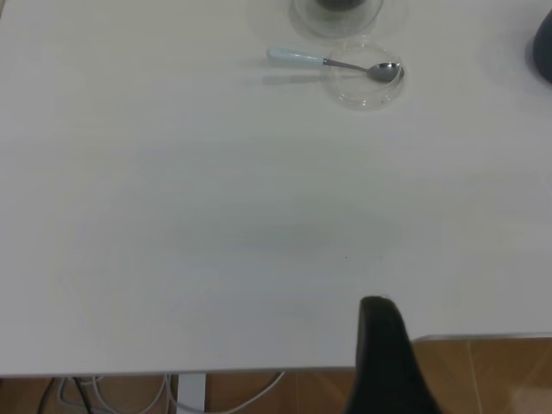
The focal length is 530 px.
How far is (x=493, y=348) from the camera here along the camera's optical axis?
1.300 metres

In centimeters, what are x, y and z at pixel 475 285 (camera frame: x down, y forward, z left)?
(6.6, 48.6, -17.7)

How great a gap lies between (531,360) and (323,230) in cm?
101.7

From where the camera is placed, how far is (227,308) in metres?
0.479

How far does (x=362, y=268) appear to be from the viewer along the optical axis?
493 mm

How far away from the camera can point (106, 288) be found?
0.487 meters

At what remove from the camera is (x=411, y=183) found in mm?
529

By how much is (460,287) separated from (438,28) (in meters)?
0.308

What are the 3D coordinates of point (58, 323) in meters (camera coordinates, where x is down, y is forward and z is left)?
(0.098, 0.474, 0.199)

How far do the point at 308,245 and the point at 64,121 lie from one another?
0.291 m

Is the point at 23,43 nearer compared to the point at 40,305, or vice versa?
the point at 40,305

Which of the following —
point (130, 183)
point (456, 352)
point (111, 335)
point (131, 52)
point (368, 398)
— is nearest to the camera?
point (368, 398)

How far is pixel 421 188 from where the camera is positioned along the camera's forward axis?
52.6 cm

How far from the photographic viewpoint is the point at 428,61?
590 millimetres

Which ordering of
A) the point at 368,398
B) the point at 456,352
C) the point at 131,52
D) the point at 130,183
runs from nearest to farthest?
the point at 368,398, the point at 130,183, the point at 131,52, the point at 456,352

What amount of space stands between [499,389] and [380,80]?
97.3cm

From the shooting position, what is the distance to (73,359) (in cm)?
46.1

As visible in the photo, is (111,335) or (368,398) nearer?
(368,398)

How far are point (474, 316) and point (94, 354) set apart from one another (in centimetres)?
33.6

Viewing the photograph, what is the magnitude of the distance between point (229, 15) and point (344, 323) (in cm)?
38.0

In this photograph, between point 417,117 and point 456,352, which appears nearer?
point 417,117

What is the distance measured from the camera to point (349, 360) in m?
0.460

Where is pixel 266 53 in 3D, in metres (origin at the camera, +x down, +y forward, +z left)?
(-0.180, 0.599, 0.017)
